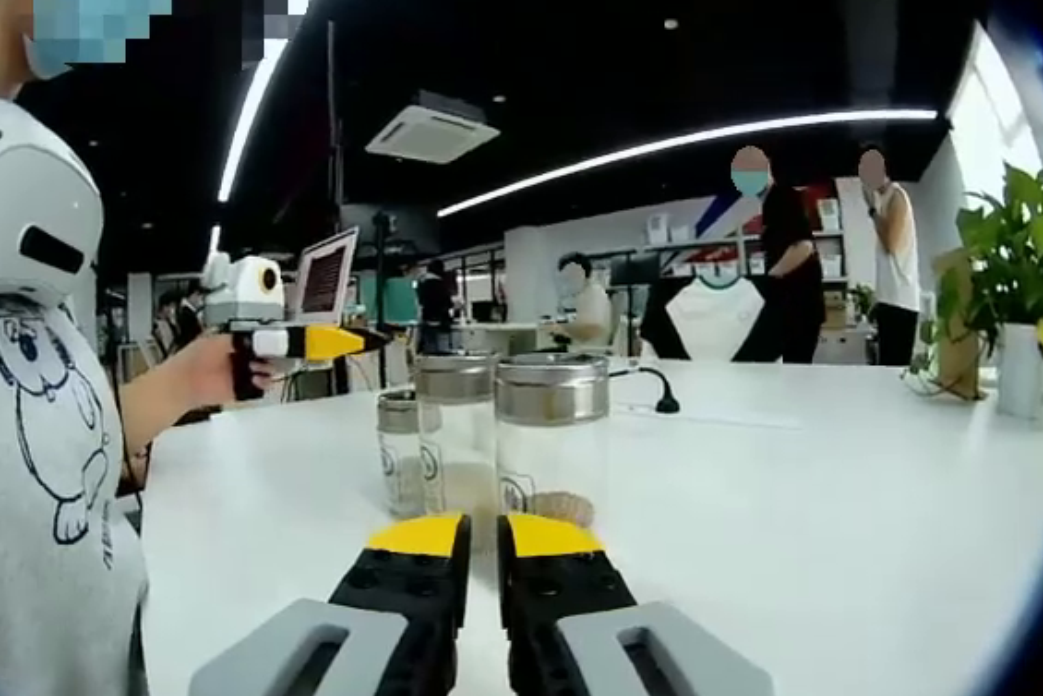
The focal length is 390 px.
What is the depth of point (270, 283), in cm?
35.3
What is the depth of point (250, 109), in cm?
224.9
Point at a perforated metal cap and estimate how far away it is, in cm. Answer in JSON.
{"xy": [543, 388], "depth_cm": 16.3}
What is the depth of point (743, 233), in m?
4.06
